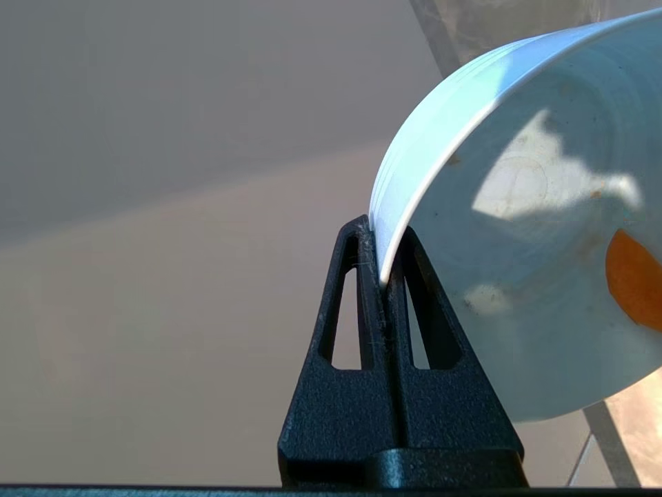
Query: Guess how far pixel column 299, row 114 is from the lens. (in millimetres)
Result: It's roughly 272 mm from the lens.
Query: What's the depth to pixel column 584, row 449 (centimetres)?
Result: Maybe 39.8 cm.
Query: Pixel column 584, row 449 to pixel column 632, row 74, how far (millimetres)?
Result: Close to 384 mm.
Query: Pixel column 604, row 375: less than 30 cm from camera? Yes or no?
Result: yes
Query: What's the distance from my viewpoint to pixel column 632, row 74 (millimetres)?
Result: The depth is 128 mm.
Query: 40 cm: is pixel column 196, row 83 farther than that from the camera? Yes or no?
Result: no
